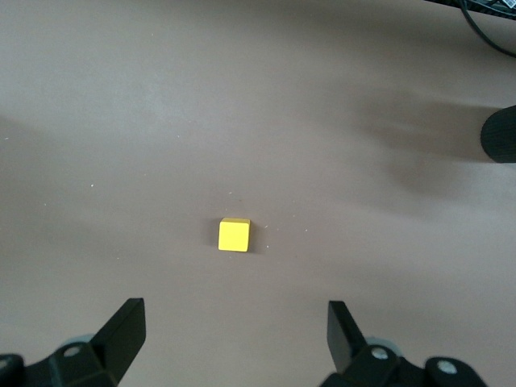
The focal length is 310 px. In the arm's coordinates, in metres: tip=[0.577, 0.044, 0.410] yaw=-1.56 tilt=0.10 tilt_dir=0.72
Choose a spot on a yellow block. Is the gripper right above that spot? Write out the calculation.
Yellow block: pixel (234, 231)
Going straight down, the gripper lands at: (266, 217)
Error right in the image ~ -0.053 m
Error up in the image ~ -0.018 m
Image right, in the arm's axes = (cos(yaw), sin(yaw)) = (cos(-1.56), sin(-1.56)) = (0.011, -1.000)
Image up, in the arm's axes = (-sin(yaw), cos(yaw)) = (1.000, 0.011)
Move = error right * image right + error up * image up = -0.053 * (0.011, -1.000) + (-0.018) * (1.000, 0.011) = (-0.019, 0.053) m
New position = tip + move = (0.577, 0.044) + (-0.019, 0.053) = (0.558, 0.097) m
Length of the move = sqrt((-0.019)**2 + 0.053**2) = 0.056 m
Lined up (within 0.02 m)? 0.056 >= 0.02, so no
